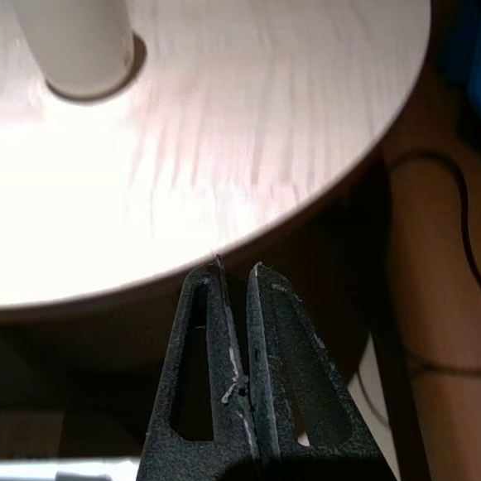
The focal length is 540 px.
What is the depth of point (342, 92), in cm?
35.1
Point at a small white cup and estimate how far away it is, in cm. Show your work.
Position in the image: (75, 30)
Endpoints: (31, 49), (133, 49)
Size in pixels = 133 - 31 = 102 px
Real size ≈ 7.1 cm
Distance from the camera = focal length * real size / size in pixels = 540 * 7.1 / 102 = 37.6 cm
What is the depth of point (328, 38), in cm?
37.7
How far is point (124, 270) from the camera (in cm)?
31.4
